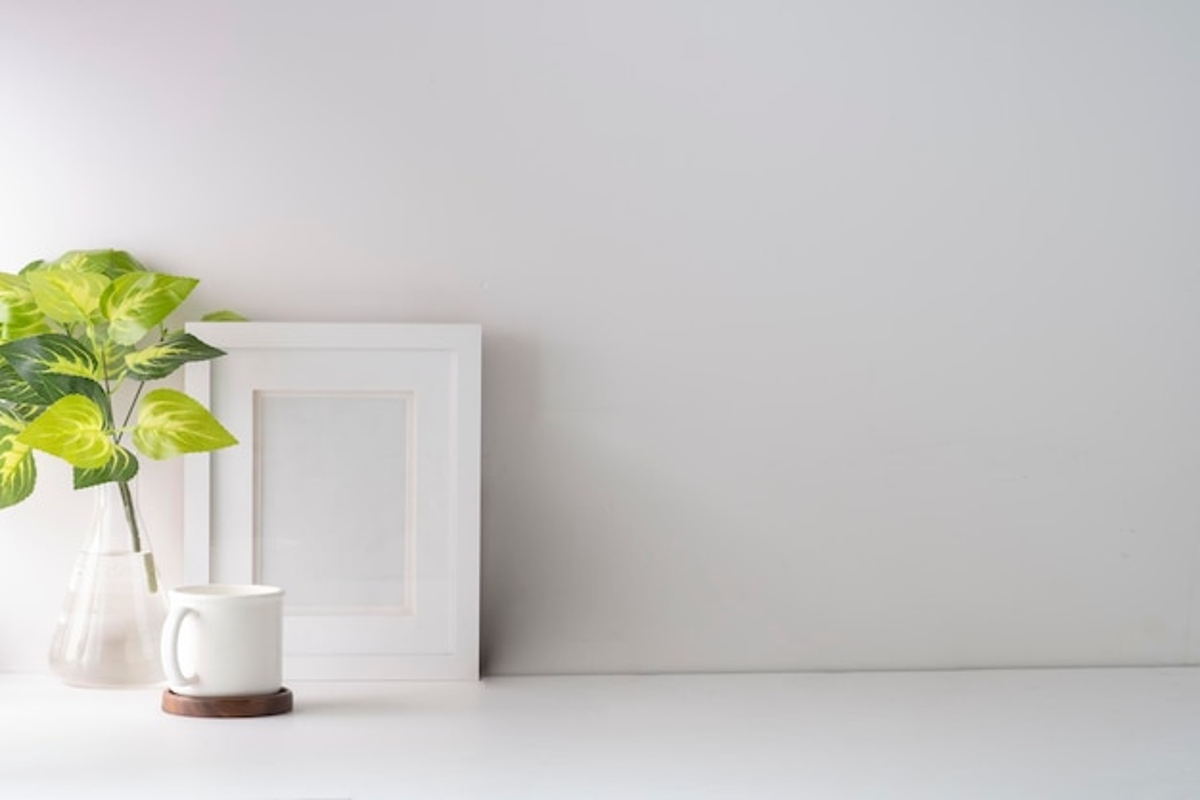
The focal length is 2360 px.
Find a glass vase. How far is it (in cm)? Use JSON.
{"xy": [112, 601], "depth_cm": 188.5}
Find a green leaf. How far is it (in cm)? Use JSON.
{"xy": [177, 426], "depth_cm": 184.8}
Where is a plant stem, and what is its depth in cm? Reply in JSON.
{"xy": [137, 534], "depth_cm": 189.9}
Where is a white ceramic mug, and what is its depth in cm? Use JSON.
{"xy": [225, 639], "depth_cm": 176.5}
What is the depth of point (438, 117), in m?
2.000
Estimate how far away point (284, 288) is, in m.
1.987
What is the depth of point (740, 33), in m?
2.033
